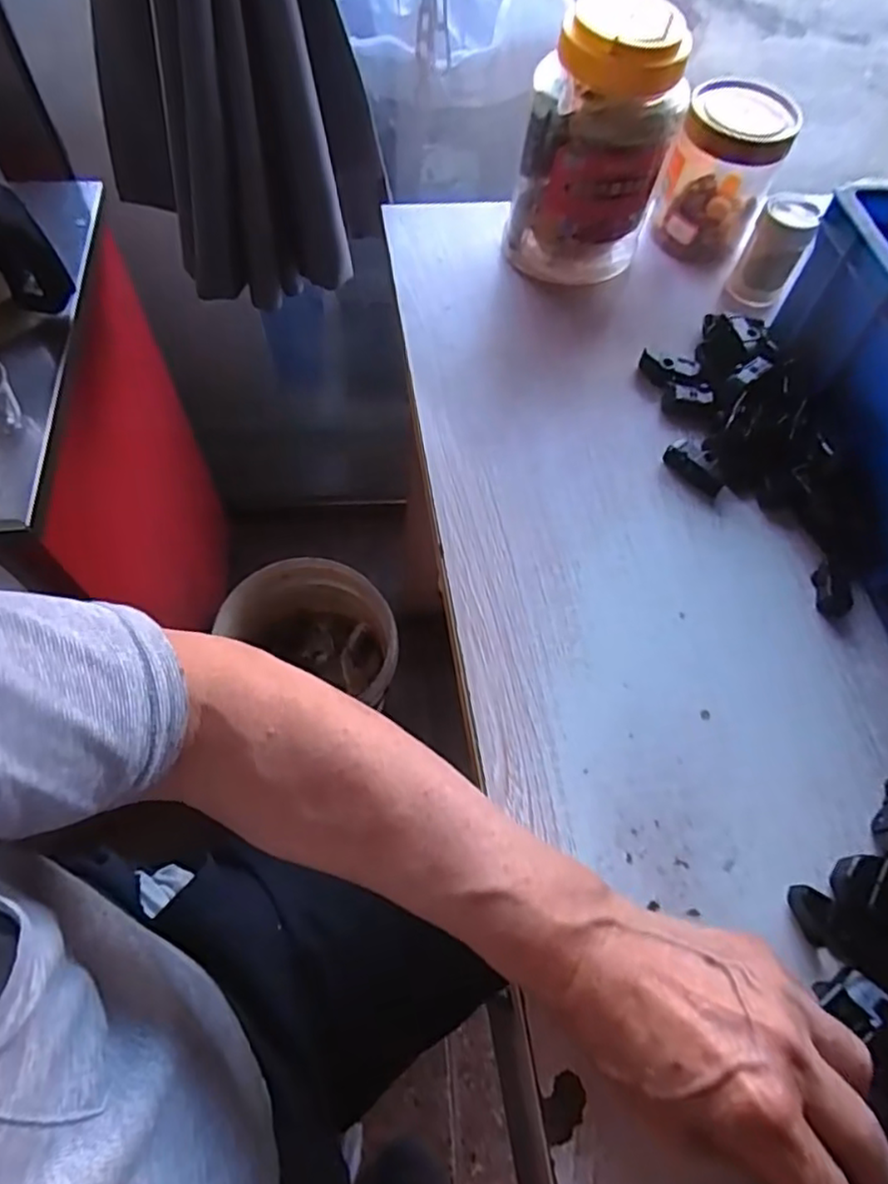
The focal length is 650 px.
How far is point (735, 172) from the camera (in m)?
0.512
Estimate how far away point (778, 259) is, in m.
0.521
